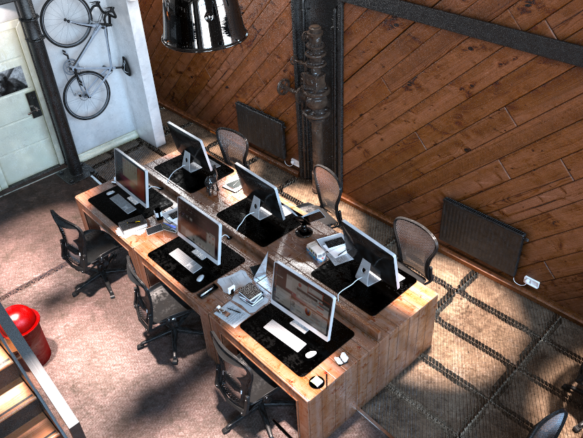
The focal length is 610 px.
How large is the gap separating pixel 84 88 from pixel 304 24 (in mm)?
3622

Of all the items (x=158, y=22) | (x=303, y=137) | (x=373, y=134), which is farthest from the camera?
(x=158, y=22)

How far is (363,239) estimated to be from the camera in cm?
572

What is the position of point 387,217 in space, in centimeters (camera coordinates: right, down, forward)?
(124, -1, 788)

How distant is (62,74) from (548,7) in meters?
6.53

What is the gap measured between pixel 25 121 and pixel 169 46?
6.59 meters

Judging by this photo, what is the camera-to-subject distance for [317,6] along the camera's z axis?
735cm

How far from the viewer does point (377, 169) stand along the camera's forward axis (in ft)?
25.1

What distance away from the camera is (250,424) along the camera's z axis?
18.6 feet

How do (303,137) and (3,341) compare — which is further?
(303,137)

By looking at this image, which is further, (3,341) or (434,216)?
(434,216)

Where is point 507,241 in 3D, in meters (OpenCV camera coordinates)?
(2.35, 0.25, 6.54)

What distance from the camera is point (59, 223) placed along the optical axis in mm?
6574

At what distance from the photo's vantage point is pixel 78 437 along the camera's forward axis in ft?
14.2

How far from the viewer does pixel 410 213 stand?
7578 millimetres

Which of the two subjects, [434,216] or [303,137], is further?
[303,137]

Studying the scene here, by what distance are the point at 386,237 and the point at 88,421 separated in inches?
158

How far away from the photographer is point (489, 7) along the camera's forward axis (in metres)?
5.53

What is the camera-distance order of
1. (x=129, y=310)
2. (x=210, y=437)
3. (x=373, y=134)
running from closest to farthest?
(x=210, y=437) → (x=129, y=310) → (x=373, y=134)

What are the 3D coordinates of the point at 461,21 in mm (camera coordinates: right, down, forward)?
(1626, -1889, 5754)

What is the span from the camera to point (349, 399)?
5473 millimetres

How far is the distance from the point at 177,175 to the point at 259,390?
3.29m

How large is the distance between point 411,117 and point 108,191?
373cm
